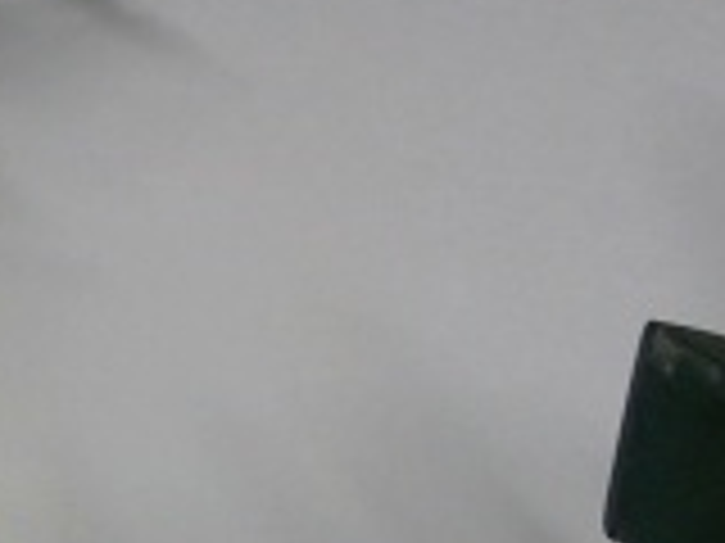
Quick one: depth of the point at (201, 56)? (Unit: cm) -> Roughly 35.2 centimetres
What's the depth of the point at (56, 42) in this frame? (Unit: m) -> Roughly 0.363 metres
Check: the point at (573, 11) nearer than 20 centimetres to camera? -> No
